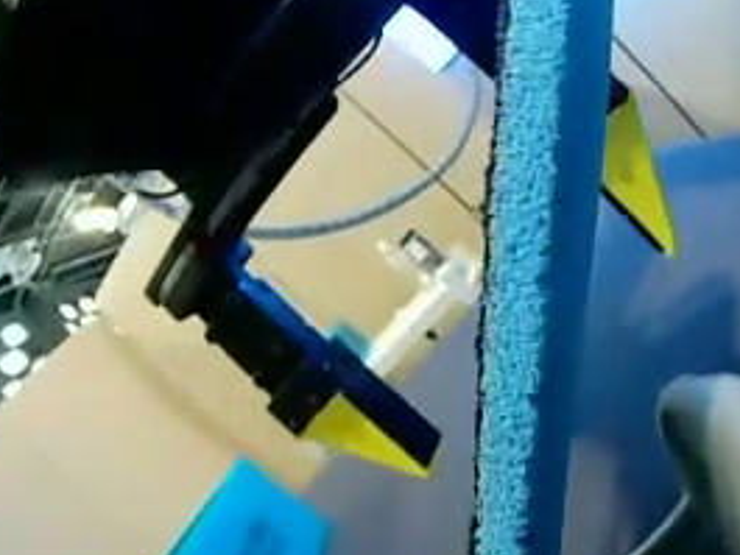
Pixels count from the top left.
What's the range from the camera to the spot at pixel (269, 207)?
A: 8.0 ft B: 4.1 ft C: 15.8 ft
A: 8.0 ft
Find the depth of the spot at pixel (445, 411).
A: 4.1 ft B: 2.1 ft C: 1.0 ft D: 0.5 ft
B: 2.1 ft
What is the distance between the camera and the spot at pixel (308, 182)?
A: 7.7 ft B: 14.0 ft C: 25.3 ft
A: 7.7 ft
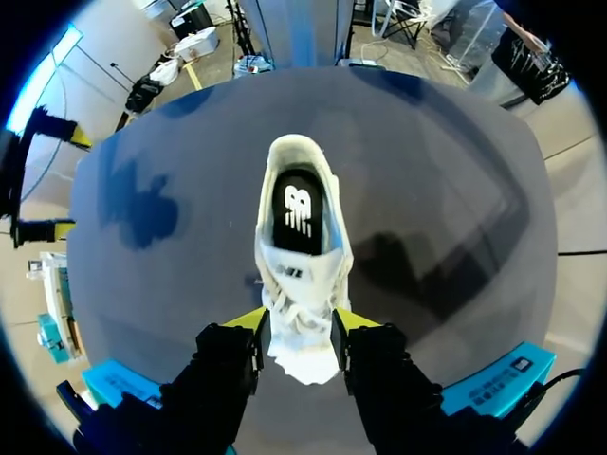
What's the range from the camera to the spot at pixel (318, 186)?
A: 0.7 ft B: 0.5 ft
A: 0.7 ft
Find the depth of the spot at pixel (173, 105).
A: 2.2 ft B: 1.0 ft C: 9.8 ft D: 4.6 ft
B: 1.0 ft
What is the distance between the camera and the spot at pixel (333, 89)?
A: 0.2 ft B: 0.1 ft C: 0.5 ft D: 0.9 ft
D: 0.9 ft
